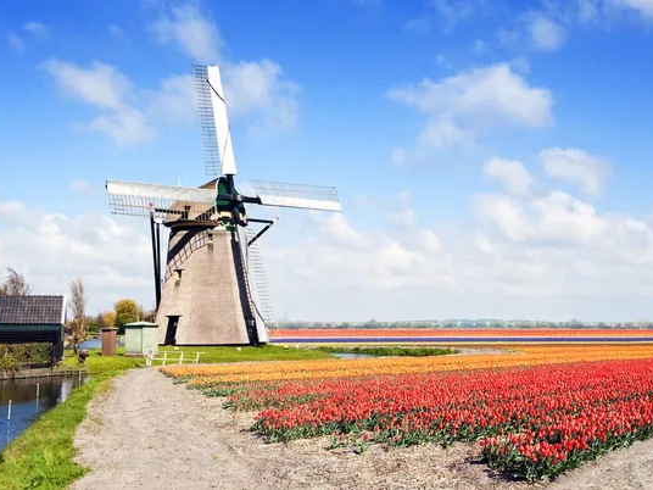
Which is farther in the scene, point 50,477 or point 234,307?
point 234,307

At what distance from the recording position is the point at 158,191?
1847 inches

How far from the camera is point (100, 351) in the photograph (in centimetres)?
5300

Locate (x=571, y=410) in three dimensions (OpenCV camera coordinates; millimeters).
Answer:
(6888, 4634, 17433)

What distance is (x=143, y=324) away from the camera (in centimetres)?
4416

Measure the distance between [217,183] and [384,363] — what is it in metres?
20.8

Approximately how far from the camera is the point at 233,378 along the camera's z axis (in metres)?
29.0

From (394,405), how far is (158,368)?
22147mm

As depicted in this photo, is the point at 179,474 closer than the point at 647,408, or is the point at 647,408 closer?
the point at 179,474

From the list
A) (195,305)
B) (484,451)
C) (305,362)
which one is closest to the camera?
(484,451)

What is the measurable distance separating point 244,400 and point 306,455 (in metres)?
7.86

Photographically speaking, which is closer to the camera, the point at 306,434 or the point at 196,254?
the point at 306,434

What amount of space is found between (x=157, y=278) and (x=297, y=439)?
34.5 metres

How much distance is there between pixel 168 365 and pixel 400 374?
15.9 m

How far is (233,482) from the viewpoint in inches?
487

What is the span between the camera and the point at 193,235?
158 ft

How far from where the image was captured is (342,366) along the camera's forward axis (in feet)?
116

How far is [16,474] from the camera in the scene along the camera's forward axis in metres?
13.5

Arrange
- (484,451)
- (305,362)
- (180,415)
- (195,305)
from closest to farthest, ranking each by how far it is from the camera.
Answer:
(484,451) → (180,415) → (305,362) → (195,305)

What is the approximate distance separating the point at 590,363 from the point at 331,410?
2303 cm

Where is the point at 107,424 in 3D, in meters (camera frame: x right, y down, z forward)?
(-6.72, 5.53, 19.24)

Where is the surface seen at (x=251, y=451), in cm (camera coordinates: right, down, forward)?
(-179, 493, 1490)

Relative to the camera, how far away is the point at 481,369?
105 feet
